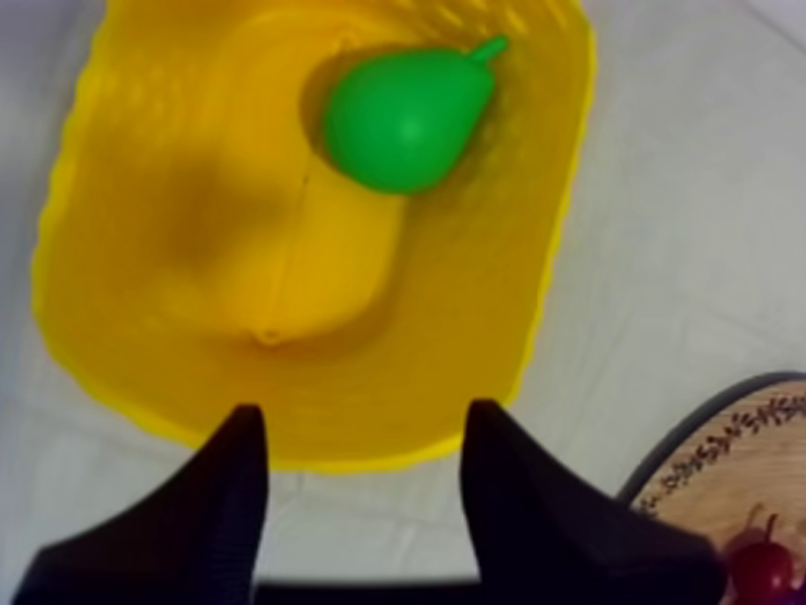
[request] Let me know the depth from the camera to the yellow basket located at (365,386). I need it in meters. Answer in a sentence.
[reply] The yellow basket located at (365,386) sits 0.29m from the camera.
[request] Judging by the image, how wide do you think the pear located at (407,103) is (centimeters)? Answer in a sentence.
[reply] The pear located at (407,103) has a width of 7cm.
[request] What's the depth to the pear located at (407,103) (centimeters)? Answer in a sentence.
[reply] Along the camera's viewing axis, the pear located at (407,103) is 26cm out.
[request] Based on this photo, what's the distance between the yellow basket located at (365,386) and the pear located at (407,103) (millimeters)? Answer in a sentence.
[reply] The distance from the yellow basket located at (365,386) to the pear located at (407,103) is 132mm.
